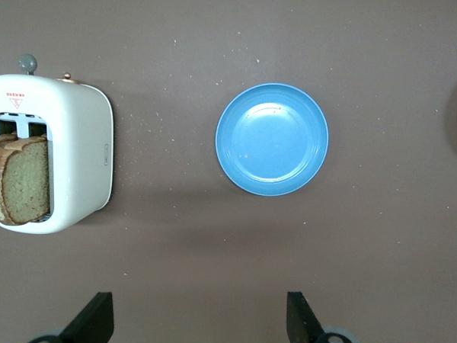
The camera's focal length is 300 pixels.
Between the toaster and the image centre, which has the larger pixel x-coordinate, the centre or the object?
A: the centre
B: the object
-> A
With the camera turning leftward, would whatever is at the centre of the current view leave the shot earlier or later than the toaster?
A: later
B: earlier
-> B
